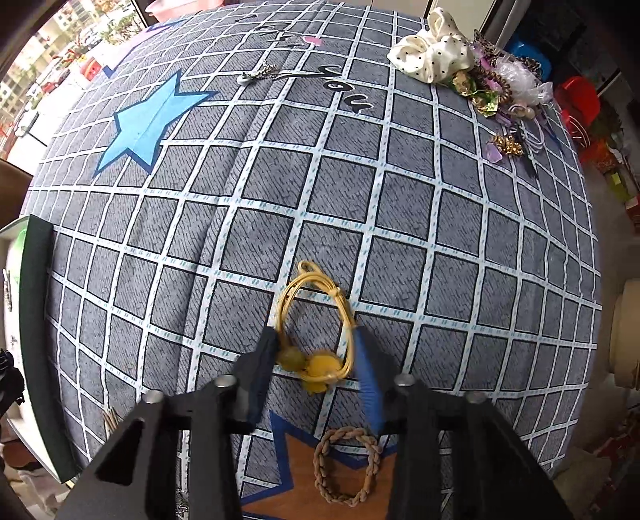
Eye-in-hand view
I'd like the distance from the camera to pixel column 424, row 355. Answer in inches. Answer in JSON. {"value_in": 5.0}
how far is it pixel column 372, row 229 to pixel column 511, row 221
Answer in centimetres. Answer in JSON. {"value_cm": 11.5}
